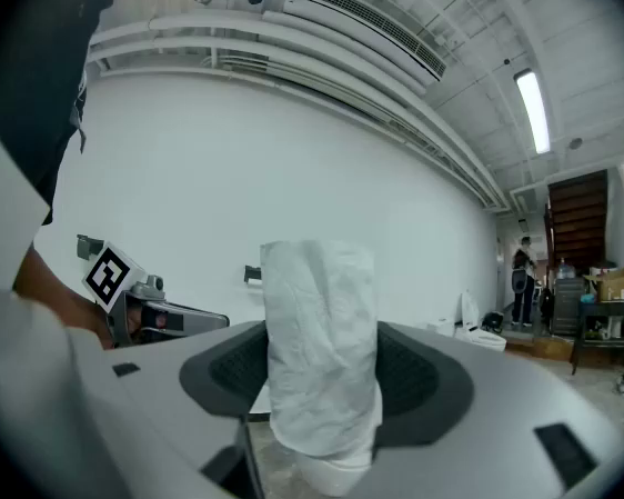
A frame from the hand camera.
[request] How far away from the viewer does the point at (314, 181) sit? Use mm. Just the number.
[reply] 1200
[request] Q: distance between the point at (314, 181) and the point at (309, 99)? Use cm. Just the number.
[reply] 81.0
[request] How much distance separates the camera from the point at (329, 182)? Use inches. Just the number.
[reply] 48.9
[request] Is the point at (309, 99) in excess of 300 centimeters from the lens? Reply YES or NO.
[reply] NO
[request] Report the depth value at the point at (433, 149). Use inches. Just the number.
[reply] 64.0
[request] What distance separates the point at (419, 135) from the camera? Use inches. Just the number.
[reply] 57.8
